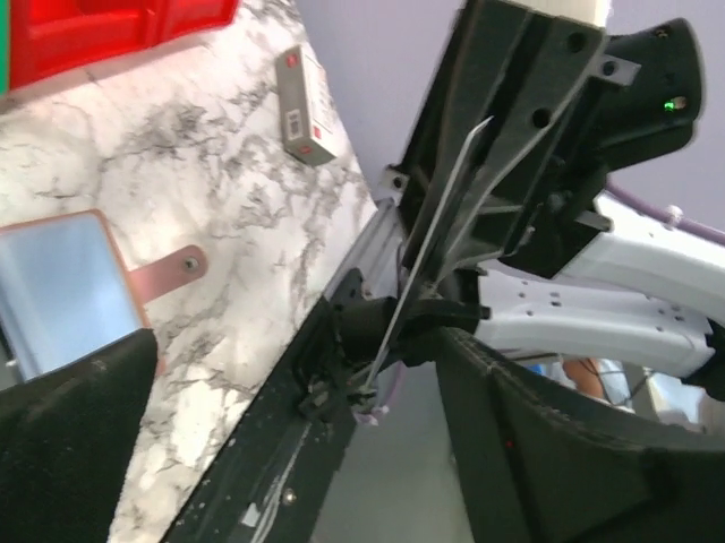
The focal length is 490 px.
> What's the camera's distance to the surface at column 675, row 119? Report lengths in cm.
28 centimetres
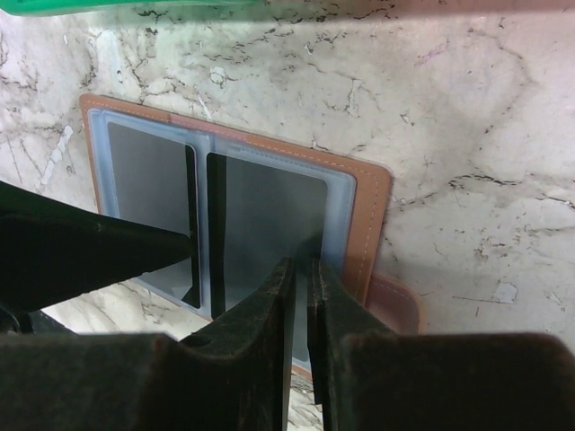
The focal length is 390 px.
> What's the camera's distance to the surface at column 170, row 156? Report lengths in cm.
18 centimetres
